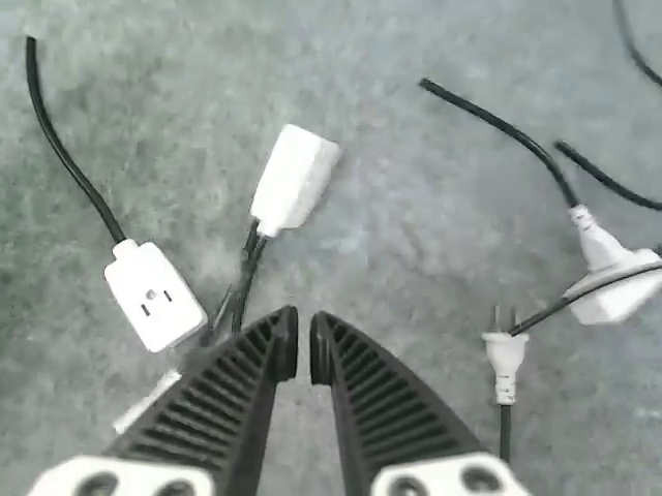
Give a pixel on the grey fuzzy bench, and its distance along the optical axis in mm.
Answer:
[414,217], 272 mm

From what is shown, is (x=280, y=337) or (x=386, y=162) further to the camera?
(x=386, y=162)

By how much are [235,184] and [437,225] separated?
11.8 centimetres

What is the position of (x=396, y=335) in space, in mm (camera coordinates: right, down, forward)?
(31, 48, 257)

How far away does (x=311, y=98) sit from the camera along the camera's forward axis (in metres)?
0.275

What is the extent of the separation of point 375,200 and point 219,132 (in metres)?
0.096

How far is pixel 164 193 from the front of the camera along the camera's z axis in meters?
0.252

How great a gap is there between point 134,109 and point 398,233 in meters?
0.162

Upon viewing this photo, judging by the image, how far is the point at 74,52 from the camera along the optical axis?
0.849 ft

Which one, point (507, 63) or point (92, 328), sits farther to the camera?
point (507, 63)

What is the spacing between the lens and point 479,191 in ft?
0.921

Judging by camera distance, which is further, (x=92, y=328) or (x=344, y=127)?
(x=344, y=127)

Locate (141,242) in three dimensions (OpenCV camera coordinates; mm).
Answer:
(-105, -3, 246)

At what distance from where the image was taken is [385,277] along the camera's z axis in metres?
0.262

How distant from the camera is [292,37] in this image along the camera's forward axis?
28.0 centimetres

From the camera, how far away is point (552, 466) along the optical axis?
25.6 cm

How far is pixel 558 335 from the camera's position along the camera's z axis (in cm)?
27.2

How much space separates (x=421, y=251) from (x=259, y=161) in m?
0.106

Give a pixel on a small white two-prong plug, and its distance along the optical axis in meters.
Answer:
(503, 365), 0.254 meters
